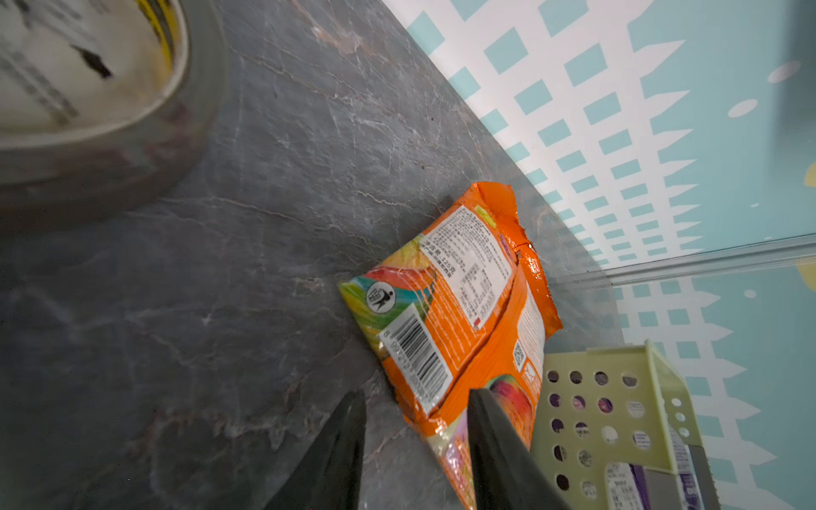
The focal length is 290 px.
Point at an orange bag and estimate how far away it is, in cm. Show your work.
Position in the image: (457, 317)
Edge pixels: (422, 232), (529, 441)
Apparent span = sqrt((529 - 422)**2 + (441 - 232)**2) = 235 px
Physical span ~ 11.6 cm
Depth = focal length * physical span / apparent span = 290 * 11.6 / 235 = 14.3 cm
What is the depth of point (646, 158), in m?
0.36
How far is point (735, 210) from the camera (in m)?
0.44
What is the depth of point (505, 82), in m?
0.29
